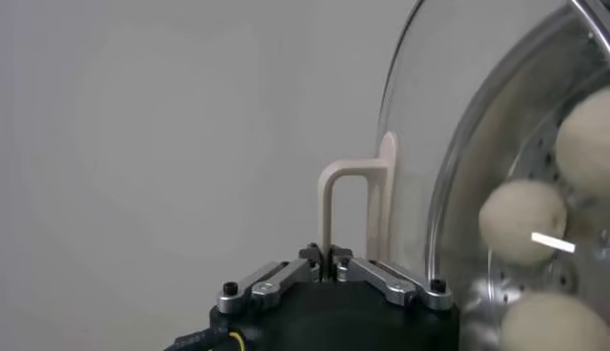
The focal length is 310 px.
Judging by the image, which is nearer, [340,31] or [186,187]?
[340,31]

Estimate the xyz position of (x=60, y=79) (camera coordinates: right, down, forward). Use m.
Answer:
(-0.435, -0.173, 0.544)

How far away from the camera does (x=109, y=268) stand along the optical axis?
602mm

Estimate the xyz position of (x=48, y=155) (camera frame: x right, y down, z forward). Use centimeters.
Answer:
(-47.7, -4.1, 56.8)

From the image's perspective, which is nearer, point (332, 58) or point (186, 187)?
point (332, 58)

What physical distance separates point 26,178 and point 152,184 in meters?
0.24

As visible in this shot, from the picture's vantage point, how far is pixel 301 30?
1.671 feet

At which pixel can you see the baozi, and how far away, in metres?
[521, 222], 0.264 metres

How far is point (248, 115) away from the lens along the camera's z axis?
0.54 metres

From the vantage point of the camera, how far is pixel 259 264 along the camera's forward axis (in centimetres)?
58.3

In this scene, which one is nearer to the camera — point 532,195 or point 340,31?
point 532,195

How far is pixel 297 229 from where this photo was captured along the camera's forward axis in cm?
56.7

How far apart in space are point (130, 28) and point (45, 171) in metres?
0.31

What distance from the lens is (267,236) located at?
57.3 cm

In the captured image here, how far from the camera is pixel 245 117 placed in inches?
21.27

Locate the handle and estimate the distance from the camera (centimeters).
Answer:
(352,200), 55.2 centimeters

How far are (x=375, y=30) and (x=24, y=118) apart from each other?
2.087 ft

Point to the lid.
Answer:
(429, 134)

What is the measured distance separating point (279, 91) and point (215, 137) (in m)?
0.14

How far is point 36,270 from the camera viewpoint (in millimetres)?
610
